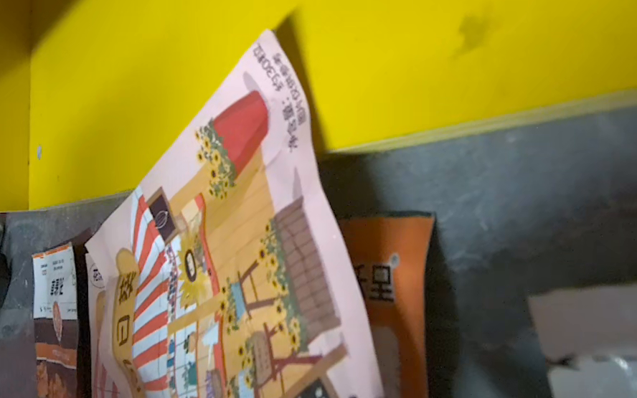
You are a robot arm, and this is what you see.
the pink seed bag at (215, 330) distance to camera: 16.0 centimeters
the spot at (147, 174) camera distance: 20.0 centimeters
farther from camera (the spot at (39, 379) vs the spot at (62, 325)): The spot at (39, 379)
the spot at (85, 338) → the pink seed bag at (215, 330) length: 17.2 centimeters
